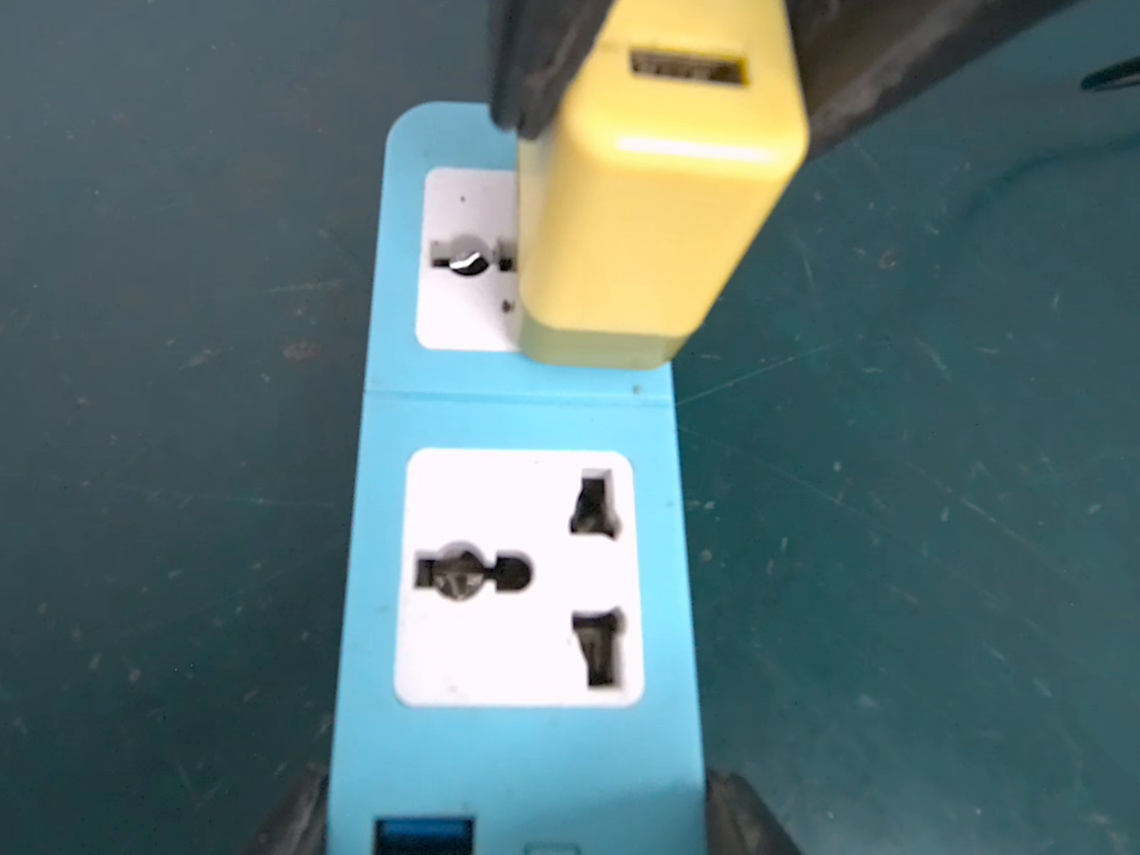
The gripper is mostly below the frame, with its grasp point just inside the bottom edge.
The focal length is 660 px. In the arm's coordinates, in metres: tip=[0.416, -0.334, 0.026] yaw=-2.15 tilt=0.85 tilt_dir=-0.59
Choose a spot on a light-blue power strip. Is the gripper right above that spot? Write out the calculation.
Light-blue power strip: pixel (517, 761)
Spot straight below the gripper: (523, 815)
Error right in the image ≈ -0.001 m
Error up in the image ≈ 0.007 m
Image right, in the arm's axes = (cos(yaw), sin(yaw)) = (cos(-2.15), sin(-2.15)) = (-0.547, -0.837)
Image up, in the arm's axes = (-sin(yaw), cos(yaw)) = (0.837, -0.547)
Move = error right × image right + error up × image up = -0.001 × (-0.547, -0.837) + 0.007 × (0.837, -0.547) = (0.006, -0.003) m
New position = tip + move = (0.416, -0.334) + (0.006, -0.003) = (0.422, -0.337) m
Length of the move = √(0.006² + (-0.003)²) = 0.007 m
Lined up (within 0.02 m)? 0.007 < 0.02, so yes
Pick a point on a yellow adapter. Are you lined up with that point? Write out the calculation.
Yellow adapter: pixel (650, 219)
Spot straight below the gripper: (523, 815)
Error right in the image ≈ 0.014 m
Error up in the image ≈ 0.059 m
Image right, in the arm's axes = (cos(yaw), sin(yaw)) = (cos(-2.15), sin(-2.15)) = (-0.547, -0.837)
Image up, in the arm's axes = (-sin(yaw), cos(yaw)) = (0.837, -0.547)
Move = error right × image right + error up × image up = 0.014 × (-0.547, -0.837) + 0.059 × (0.837, -0.547) = (0.042, -0.044) m
New position = tip + move = (0.416, -0.334) + (0.042, -0.044) = (0.458, -0.378) m
Length of the move = √(0.042² + (-0.044)²) = 0.061 m
Lined up (within 0.02 m)? 0.061 ≥ 0.02, so no
